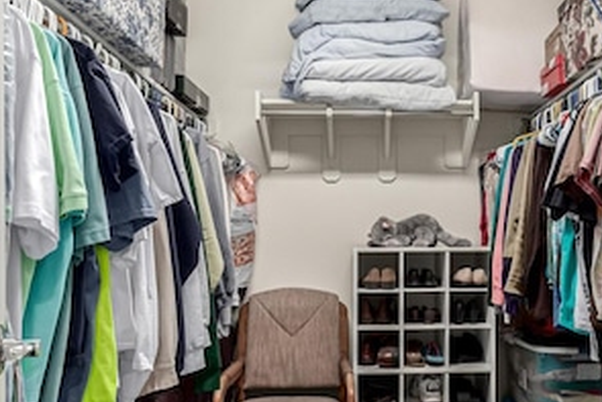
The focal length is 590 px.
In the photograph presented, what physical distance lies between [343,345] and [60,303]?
1.77 m

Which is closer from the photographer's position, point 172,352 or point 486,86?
point 172,352

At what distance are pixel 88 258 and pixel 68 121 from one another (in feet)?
0.94

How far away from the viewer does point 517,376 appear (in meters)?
2.70

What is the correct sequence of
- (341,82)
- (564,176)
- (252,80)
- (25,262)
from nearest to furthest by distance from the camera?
1. (25,262)
2. (564,176)
3. (341,82)
4. (252,80)

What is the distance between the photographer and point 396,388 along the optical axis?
9.04 ft

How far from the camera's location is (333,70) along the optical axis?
264cm

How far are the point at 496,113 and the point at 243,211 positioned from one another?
1.44m

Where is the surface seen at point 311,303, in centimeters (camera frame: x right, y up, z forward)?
(6, -50, 286)

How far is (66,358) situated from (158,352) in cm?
31

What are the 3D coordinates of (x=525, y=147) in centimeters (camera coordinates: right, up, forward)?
(86, 20, 216)

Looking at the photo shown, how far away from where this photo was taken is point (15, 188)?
1.12m

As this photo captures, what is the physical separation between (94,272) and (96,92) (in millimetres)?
395

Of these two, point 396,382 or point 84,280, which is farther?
point 396,382

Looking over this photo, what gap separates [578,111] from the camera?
5.82ft

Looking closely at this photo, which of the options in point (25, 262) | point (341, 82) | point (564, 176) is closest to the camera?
point (25, 262)

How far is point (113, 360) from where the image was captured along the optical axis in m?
1.33

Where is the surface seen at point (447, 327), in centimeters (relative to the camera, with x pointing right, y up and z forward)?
(67, -57, 255)

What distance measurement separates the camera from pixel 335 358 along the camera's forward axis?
278cm

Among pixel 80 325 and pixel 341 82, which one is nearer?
pixel 80 325

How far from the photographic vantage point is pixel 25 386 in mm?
1170

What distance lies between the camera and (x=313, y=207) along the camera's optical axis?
307cm

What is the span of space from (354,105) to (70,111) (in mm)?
1579
